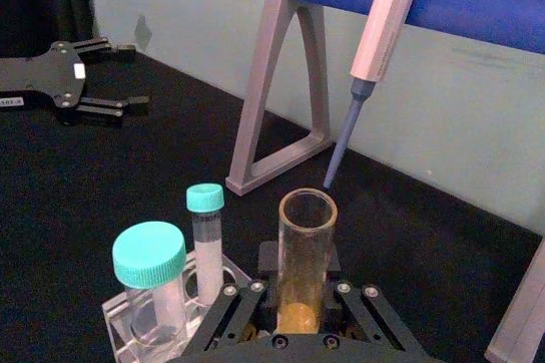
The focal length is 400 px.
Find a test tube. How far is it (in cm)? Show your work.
Location: (204, 198)
Opposite edges: (205, 184), (205, 305)
Apparent size = 305 - 184 = 121 px
Real size ≈ 7.2 cm
Distance from the camera = focal length · real size / apparent size = 400 · 7.2 / 121 = 23.8 cm
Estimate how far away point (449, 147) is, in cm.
43.4
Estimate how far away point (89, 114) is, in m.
0.343
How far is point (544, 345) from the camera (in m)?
0.287
